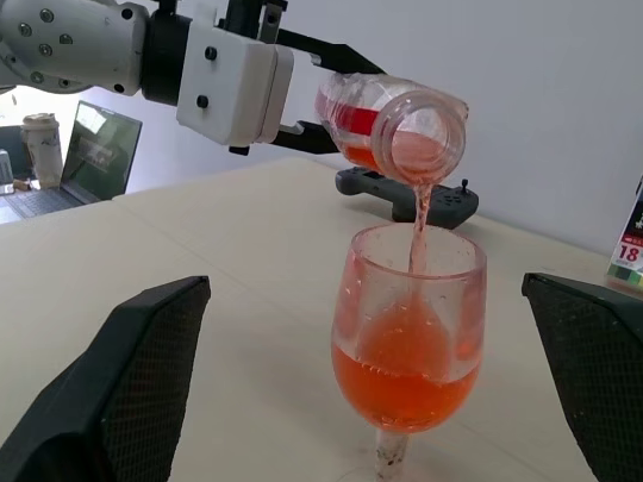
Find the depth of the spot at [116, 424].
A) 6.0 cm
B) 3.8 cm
A)
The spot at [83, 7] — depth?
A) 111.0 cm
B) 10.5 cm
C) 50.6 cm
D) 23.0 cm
D)
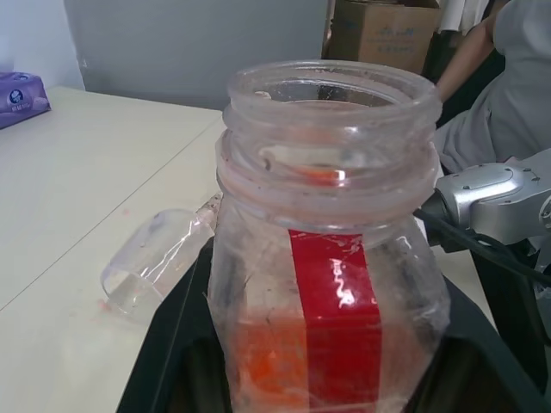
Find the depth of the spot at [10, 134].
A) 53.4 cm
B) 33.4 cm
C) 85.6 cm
A)
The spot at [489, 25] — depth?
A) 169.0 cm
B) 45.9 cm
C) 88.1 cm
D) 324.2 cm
C)
